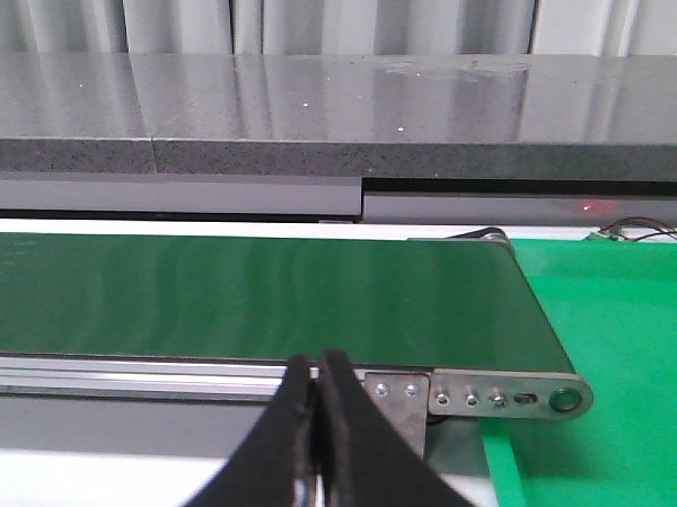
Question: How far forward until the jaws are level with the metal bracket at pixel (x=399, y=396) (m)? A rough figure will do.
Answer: 0.15

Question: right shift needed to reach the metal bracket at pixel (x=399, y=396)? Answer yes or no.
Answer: Yes

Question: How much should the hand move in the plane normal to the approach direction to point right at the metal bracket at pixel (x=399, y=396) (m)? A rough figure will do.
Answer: right: 0.04, down: 0.11

